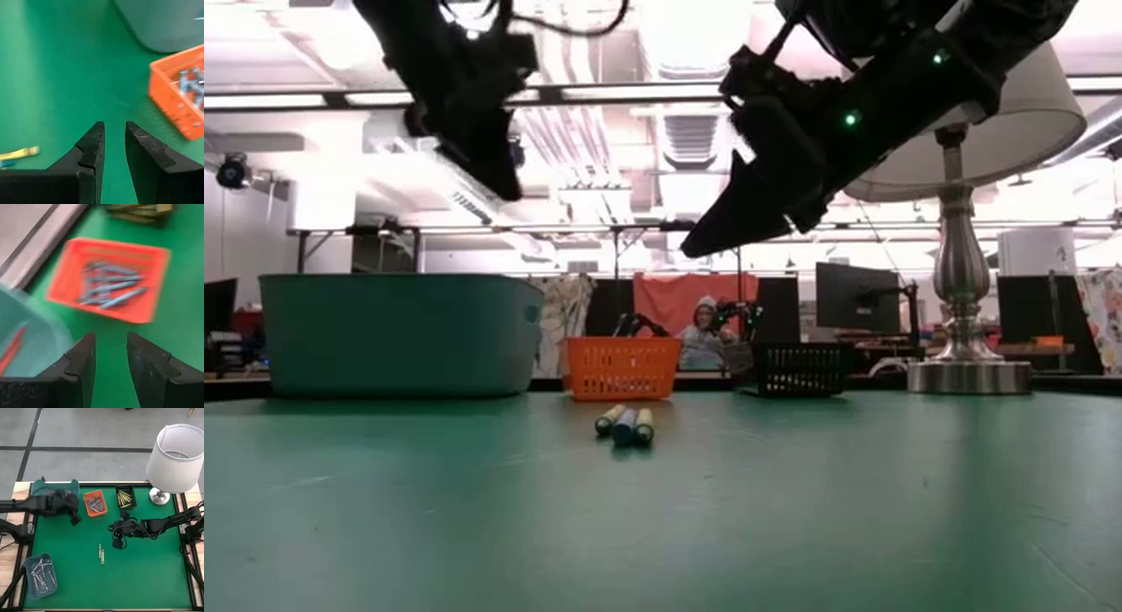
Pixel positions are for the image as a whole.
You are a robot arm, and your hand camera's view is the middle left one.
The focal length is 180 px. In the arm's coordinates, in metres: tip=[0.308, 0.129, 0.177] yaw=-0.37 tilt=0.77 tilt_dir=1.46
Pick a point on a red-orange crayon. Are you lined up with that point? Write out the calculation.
Red-orange crayon: pixel (9, 355)
Where the gripper would land if lowered straight down: (131, 365)
Offset right in the picture ≈ -0.207 m
Offset up in the picture ≈ 0.019 m
Picture right, in the arm's axes = (cos(yaw), sin(yaw)) = (cos(-0.37), sin(-0.37)) = (0.932, -0.362)
Picture up, in the arm's axes = (-sin(yaw), cos(yaw)) = (0.362, 0.932)
Move = offset right × picture right + offset up × picture up = -0.207 × (0.932, -0.362) + 0.019 × (0.362, 0.932) = (-0.186, 0.093) m
New position = tip + move = (0.308, 0.129) + (-0.186, 0.093) = (0.122, 0.222) m
Distance to move = √((-0.186)² + 0.093²) = 0.208 m
Lined up (within 0.02 m)? 0.208 ≥ 0.02, so no
